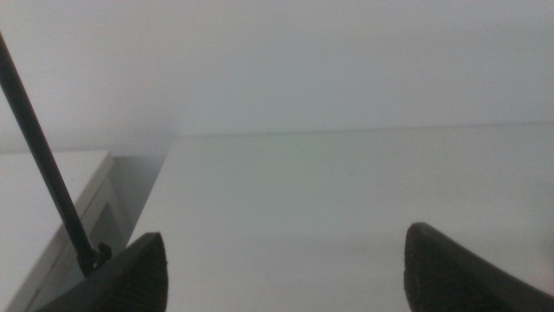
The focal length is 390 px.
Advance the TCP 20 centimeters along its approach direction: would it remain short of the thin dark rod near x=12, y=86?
Yes.
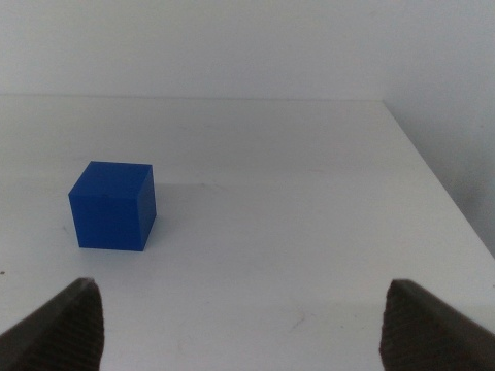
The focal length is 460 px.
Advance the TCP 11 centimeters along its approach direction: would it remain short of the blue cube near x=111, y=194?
Yes.
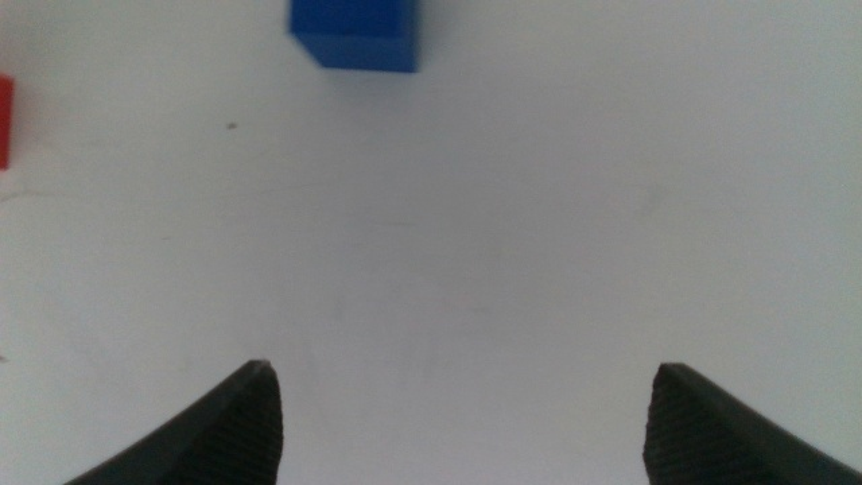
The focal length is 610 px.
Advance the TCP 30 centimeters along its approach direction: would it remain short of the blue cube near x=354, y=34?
No.
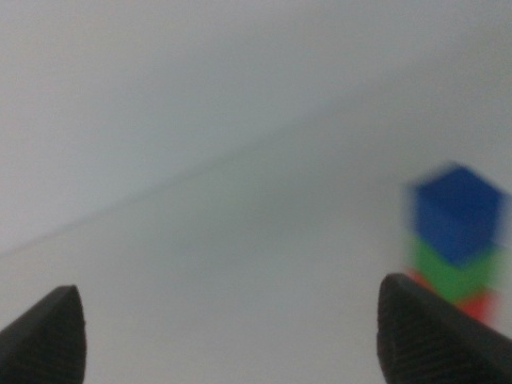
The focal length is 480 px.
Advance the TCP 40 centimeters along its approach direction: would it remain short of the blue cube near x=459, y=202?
No.
